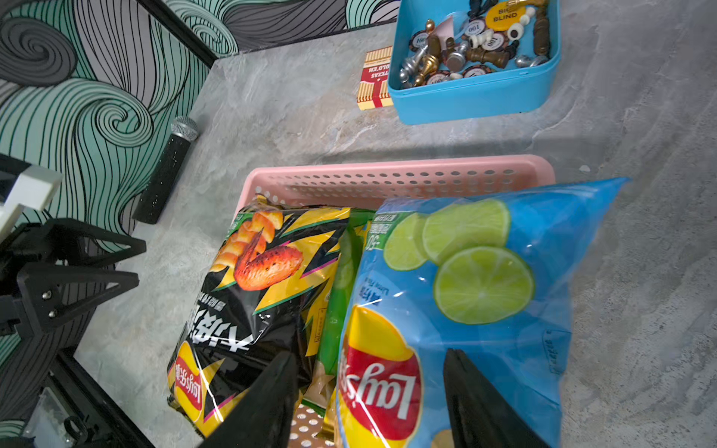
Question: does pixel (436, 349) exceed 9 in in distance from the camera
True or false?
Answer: false

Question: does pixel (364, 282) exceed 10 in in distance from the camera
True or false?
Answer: false

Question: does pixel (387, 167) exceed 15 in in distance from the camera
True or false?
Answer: false

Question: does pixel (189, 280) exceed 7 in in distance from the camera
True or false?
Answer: true

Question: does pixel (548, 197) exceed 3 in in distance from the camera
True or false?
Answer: true

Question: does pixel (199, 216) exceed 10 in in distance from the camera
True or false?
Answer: true

